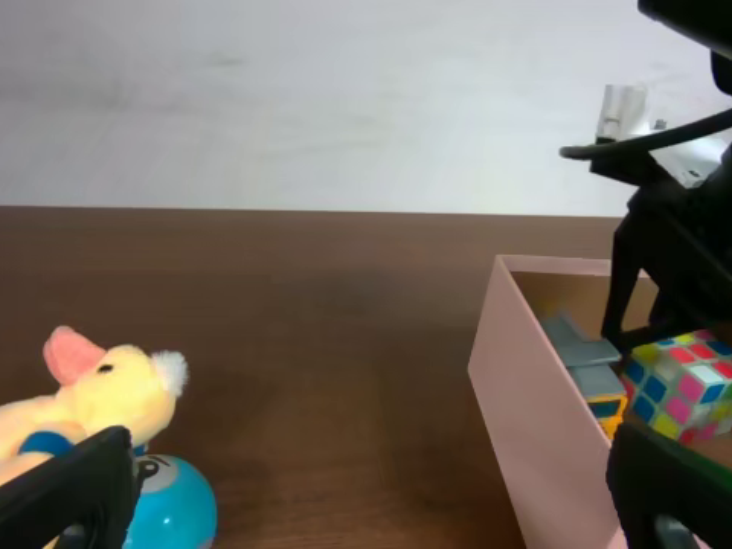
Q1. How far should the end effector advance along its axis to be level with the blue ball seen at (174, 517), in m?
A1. 0.071 meters

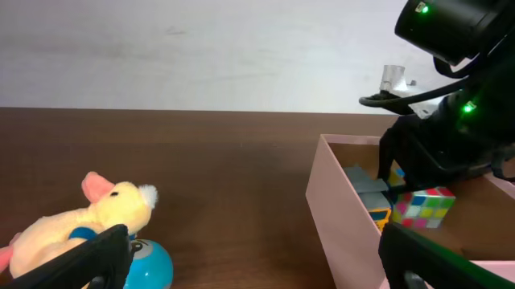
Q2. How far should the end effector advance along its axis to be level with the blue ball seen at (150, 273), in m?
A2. 0.071 meters

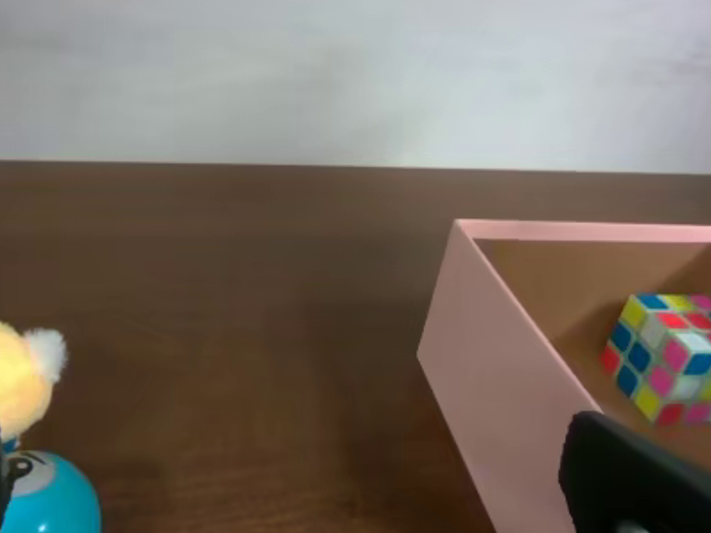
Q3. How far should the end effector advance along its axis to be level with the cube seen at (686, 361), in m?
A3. 0.195 meters

